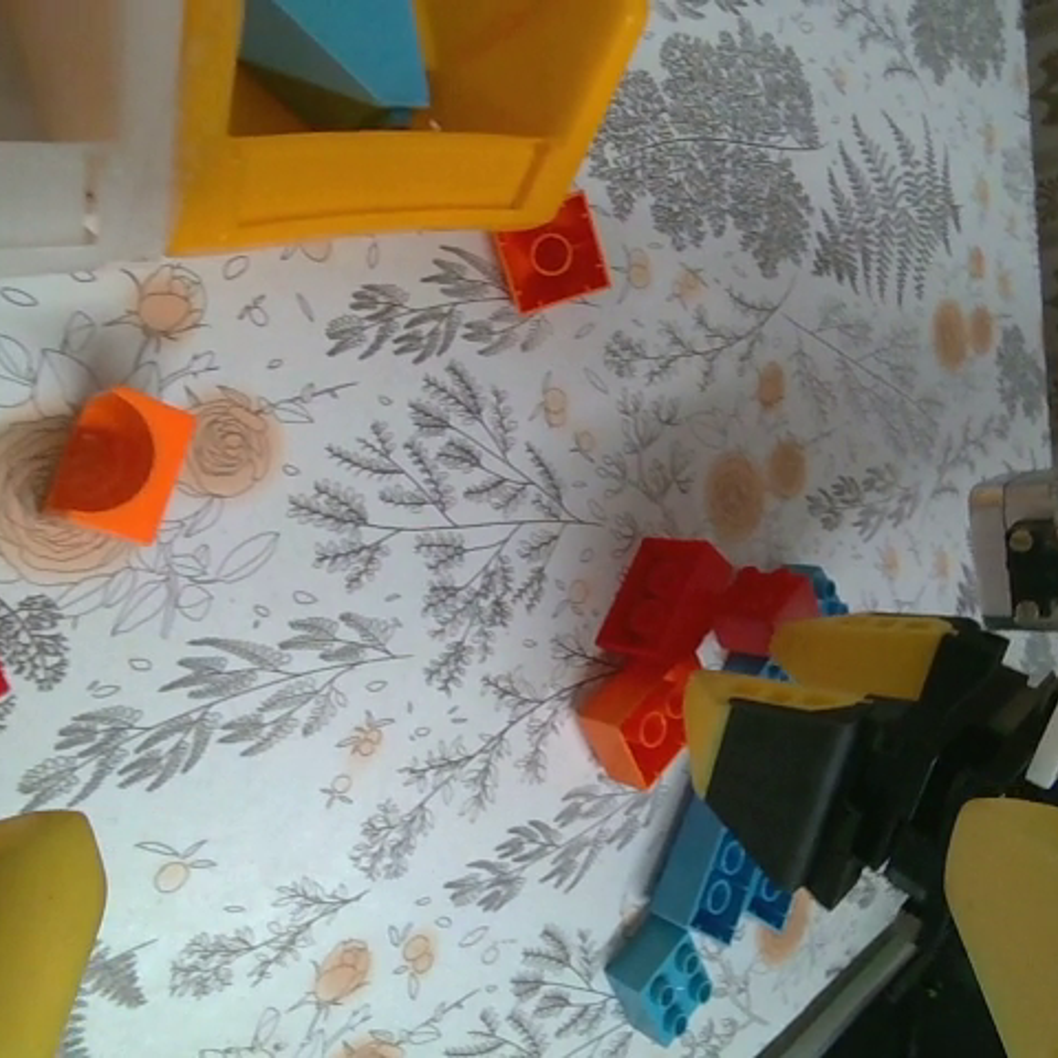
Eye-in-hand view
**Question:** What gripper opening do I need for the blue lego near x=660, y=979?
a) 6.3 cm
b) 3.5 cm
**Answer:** b

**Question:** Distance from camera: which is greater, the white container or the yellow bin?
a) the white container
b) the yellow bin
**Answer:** b

